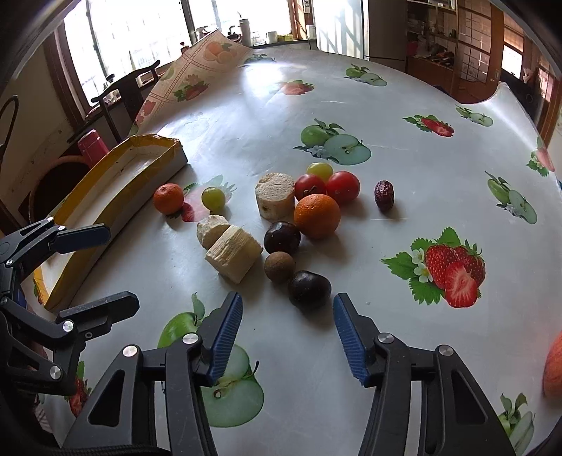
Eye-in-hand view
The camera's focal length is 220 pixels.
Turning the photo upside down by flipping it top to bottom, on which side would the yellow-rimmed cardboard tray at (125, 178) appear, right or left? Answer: left
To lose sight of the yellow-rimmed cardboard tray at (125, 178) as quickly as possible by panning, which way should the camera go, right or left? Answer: right
